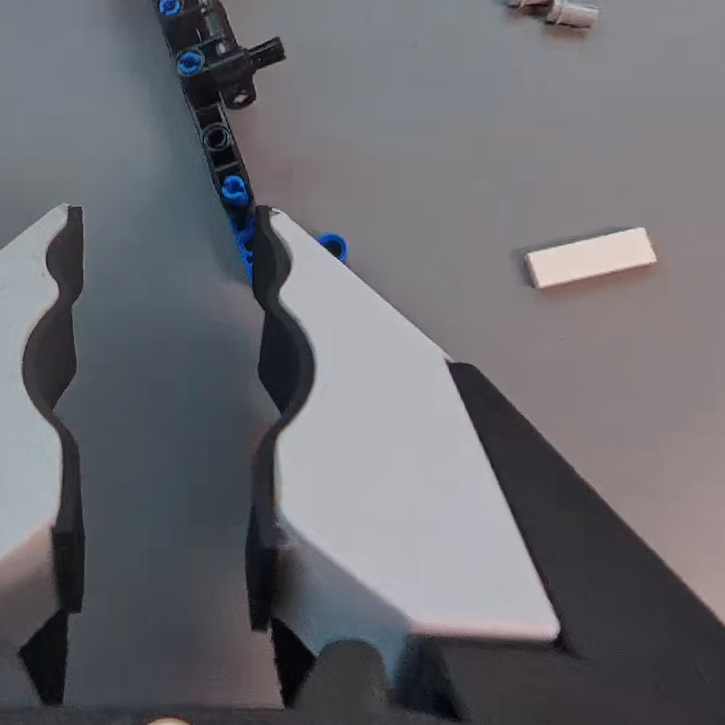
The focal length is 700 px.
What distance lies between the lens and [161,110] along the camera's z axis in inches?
6.69

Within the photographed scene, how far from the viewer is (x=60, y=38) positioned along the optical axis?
0.170 m

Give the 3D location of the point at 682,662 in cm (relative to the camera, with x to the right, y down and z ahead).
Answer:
(2.5, 2.4, 7.3)

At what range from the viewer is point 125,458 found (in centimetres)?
16.0

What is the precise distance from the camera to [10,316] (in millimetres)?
90

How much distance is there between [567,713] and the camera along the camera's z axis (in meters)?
0.067

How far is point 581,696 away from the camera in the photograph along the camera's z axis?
2.69 inches

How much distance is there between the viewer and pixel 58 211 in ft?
0.389

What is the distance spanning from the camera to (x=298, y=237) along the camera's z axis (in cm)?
12.0

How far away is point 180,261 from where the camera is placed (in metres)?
0.166
